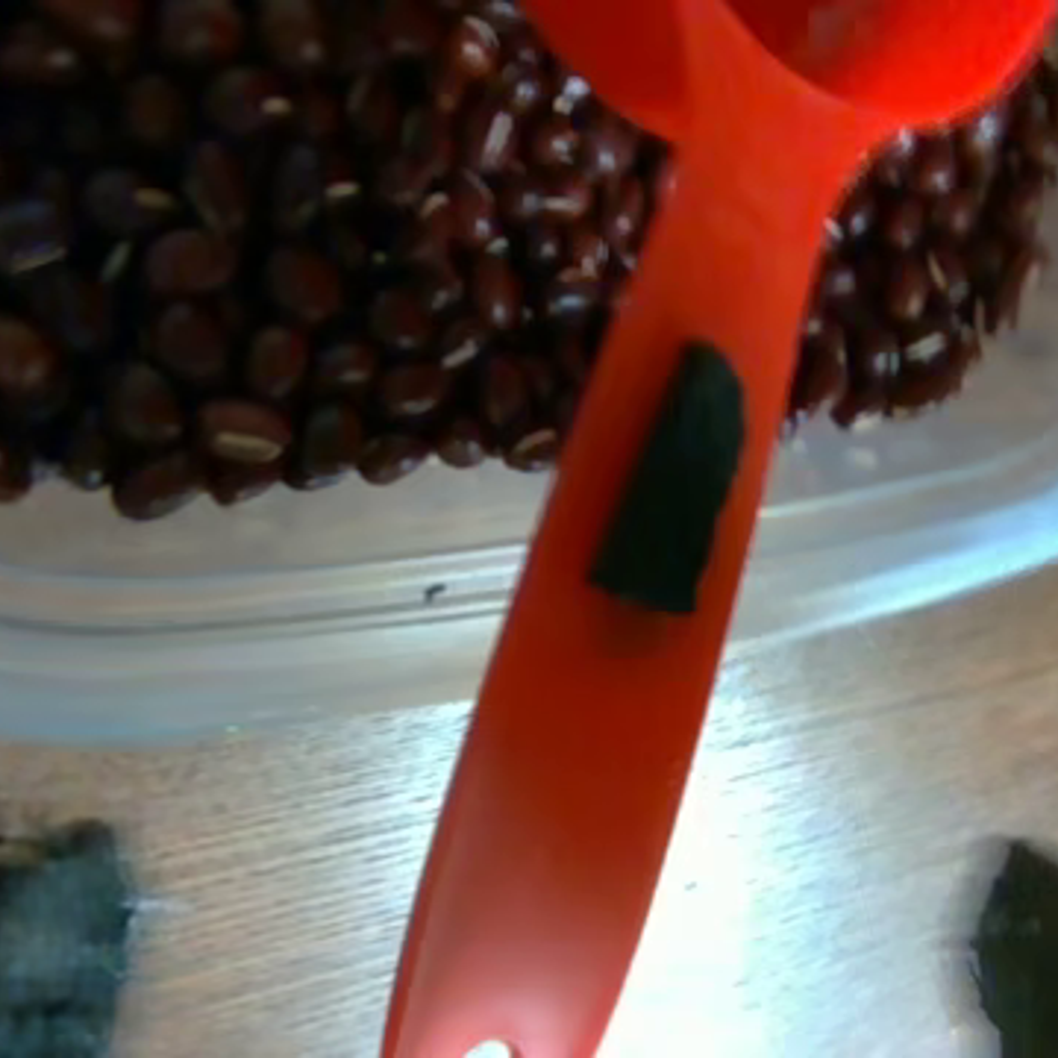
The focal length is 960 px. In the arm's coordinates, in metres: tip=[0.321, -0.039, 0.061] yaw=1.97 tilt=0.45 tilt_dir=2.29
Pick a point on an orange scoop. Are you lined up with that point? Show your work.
Orange scoop: at (792, 98)
Where the gripper would land: (406, 651)
Error right in the image ≈ 0.014 m
Error up in the image ≈ 0.071 m
Image right, in the arm's axes = (cos(yaw), sin(yaw)) = (cos(1.97), sin(1.97)) = (-0.389, 0.921)
Image up, in the arm's axes = (-sin(yaw), cos(yaw)) = (-0.921, -0.389)
Move = error right * image right + error up * image up = 0.014 * (-0.389, 0.921) + 0.071 * (-0.921, -0.389) = (-0.071, -0.015) m
New position = tip + move = (0.321, -0.039) + (-0.071, -0.015) = (0.250, -0.054) m
Distance to move = sqrt((-0.071)^2 + (-0.015)^2) = 0.073 m
Lined up (within 0.02 m)? 0.073 >= 0.02, so no
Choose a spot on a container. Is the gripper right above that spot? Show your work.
Container: at (22, 621)
Where the gripper would land: (406, 651)
Error right in the image ≈ -0.043 m
Error up in the image ≈ 0.035 m
Image right, in the arm's axes = (cos(yaw), sin(yaw)) = (cos(1.97), sin(1.97)) = (-0.389, 0.921)
Image up, in the arm's axes = (-sin(yaw), cos(yaw)) = (-0.921, -0.389)
Move = error right * image right + error up * image up = -0.043 * (-0.389, 0.921) + 0.035 * (-0.921, -0.389) = (-0.016, -0.053) m
New position = tip + move = (0.321, -0.039) + (-0.016, -0.053) = (0.305, -0.092) m
Distance to move = sqrt((-0.016)^2 + (-0.053)^2) = 0.055 m
Lined up (within 0.02 m)? 0.055 >= 0.02, so no
